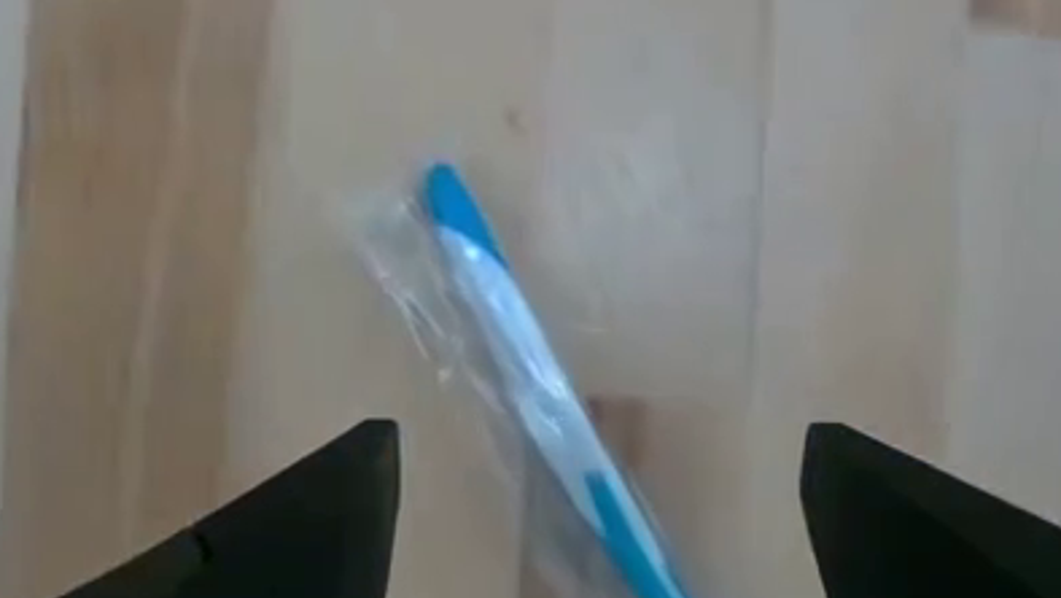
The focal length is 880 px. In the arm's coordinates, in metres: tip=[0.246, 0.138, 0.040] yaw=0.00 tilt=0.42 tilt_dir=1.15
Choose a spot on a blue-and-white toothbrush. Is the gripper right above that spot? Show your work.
Blue-and-white toothbrush: pixel (561, 453)
Where the gripper would land: (527, 412)
Error right in the image ≈ 0.006 m
Error up in the image ≈ -0.008 m
Image right, in the arm's axes = (cos(yaw), sin(yaw)) = (cos(0.00), sin(0.00)) = (1.000, 0.000)
Image up, in the arm's axes = (-sin(yaw), cos(yaw)) = (0.000, 1.000)
Move = error right * image right + error up * image up = 0.006 * (1.000, 0.000) + (-0.008) * (0.000, 1.000) = (0.006, -0.008) m
Target = tip + move = (0.246, 0.138) + (0.006, -0.008) = (0.252, 0.130) m
Distance to move = sqrt(0.006^2 + (-0.008)^2) = 0.010 m
Lined up (within 0.02 m)? 0.010 < 0.02, so yes
